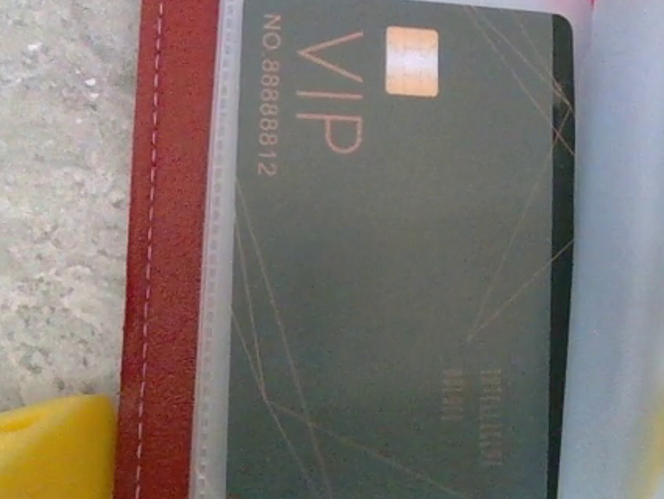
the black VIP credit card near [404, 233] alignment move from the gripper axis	right: 2 millimeters / up: 27 millimeters
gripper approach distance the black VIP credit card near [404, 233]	14 millimeters
